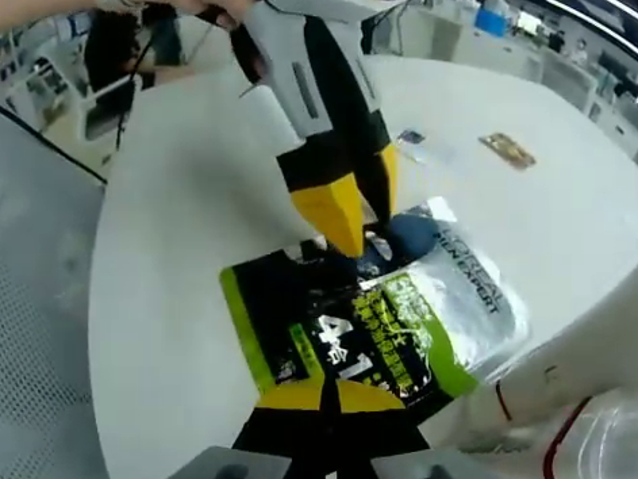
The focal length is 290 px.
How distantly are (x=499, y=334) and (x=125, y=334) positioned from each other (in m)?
0.212

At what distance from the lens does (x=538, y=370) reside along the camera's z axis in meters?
0.069

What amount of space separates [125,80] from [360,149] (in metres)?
1.325

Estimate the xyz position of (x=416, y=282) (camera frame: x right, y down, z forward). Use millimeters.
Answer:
(55, 24, 153)

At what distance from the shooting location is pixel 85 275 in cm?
15.5

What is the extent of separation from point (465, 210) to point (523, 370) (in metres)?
0.145

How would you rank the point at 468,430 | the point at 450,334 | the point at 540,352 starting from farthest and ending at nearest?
the point at 450,334 → the point at 468,430 → the point at 540,352

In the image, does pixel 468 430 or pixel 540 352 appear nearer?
pixel 540 352

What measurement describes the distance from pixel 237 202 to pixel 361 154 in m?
0.090

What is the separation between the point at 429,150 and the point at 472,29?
2.767 metres

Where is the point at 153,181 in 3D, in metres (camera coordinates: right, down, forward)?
(-0.138, -0.050, 0.209)

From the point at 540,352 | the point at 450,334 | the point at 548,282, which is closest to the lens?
the point at 540,352

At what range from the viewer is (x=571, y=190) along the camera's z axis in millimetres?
242

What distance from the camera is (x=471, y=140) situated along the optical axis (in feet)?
0.903

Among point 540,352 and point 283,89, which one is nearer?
point 540,352

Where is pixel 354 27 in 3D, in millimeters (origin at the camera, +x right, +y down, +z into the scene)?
(20, -128, 137)

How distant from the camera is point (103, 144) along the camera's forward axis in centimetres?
129.4

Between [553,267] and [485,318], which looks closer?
[485,318]

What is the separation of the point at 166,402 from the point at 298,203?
11.7 cm

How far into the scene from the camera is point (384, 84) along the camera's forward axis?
358mm

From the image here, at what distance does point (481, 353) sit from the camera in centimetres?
12.6

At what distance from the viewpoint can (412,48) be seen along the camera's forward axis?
274.1 cm

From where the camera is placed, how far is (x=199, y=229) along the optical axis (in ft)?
0.582
